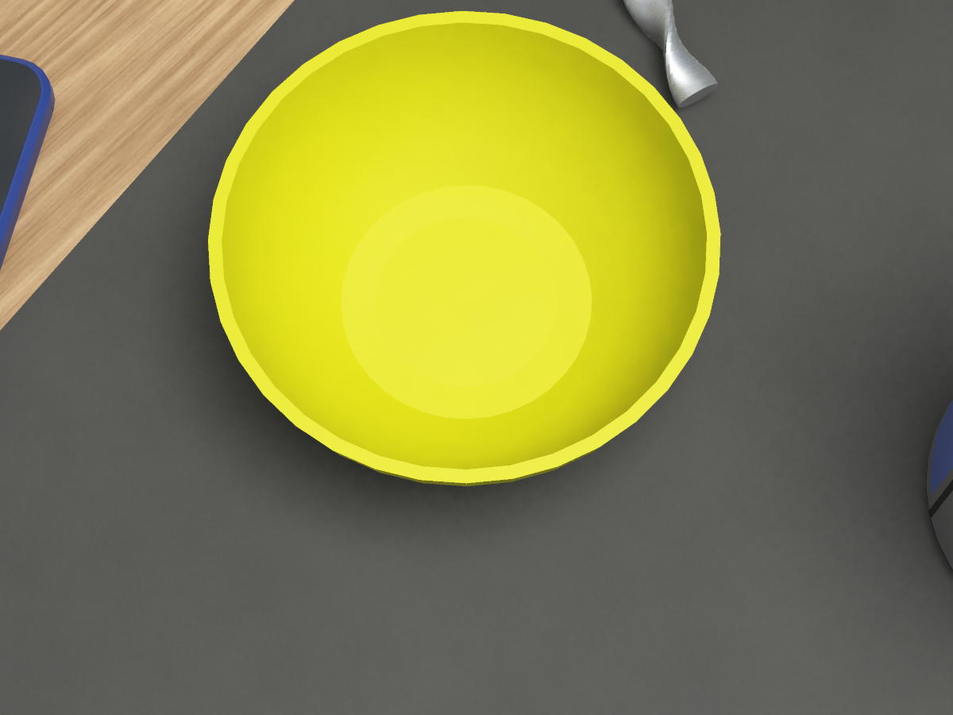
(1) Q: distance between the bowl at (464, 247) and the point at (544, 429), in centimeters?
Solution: approx 5.3 cm
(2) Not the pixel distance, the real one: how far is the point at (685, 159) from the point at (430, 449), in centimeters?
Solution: Just about 8.7 cm.
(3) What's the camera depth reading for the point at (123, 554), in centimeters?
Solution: I'd say 45.5 cm.
